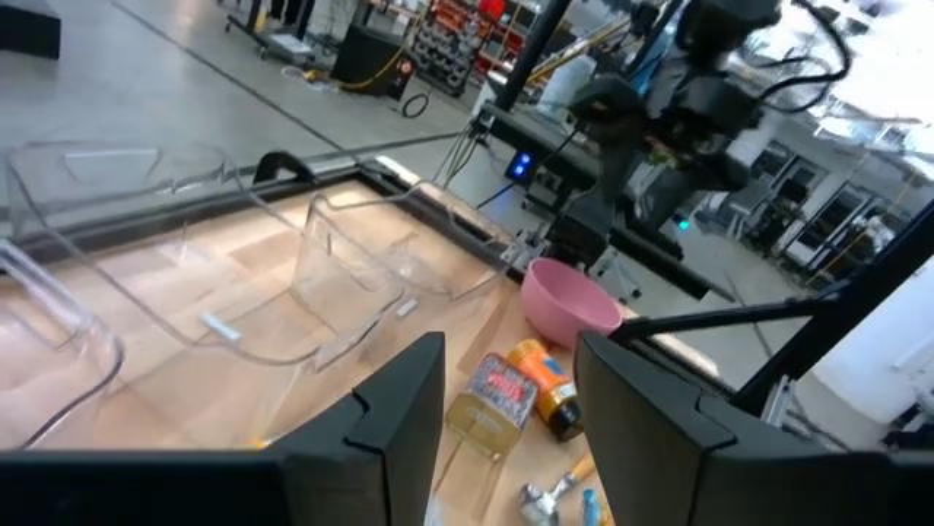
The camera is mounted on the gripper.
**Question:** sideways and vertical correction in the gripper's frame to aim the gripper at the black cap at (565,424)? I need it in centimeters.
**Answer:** Right 8.6 centimeters; down 26.3 centimeters.

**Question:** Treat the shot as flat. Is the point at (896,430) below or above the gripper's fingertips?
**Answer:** Below.

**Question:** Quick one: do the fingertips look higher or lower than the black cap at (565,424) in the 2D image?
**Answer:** Higher.

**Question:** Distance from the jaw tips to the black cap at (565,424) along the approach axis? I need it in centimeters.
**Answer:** 30.7 centimeters.

